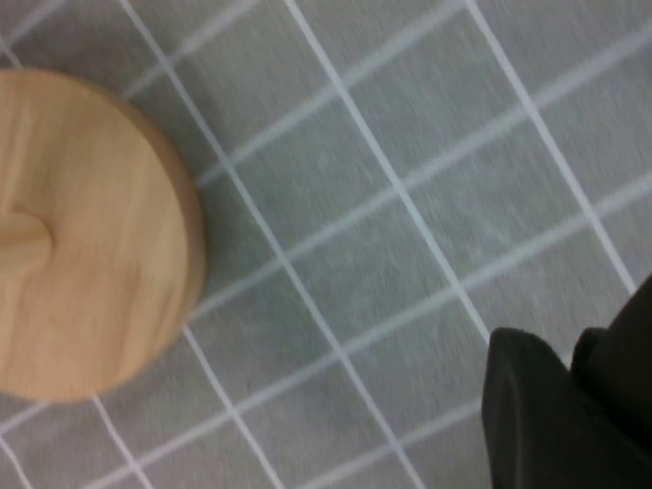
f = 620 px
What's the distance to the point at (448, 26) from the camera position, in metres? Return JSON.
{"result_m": 0.196}
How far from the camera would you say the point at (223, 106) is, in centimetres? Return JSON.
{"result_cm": 21.3}
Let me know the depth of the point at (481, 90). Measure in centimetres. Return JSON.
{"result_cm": 19.6}
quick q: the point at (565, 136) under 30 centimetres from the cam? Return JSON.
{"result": true}
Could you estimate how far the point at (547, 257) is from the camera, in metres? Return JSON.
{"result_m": 0.197}
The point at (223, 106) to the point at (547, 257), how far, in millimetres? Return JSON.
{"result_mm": 119}
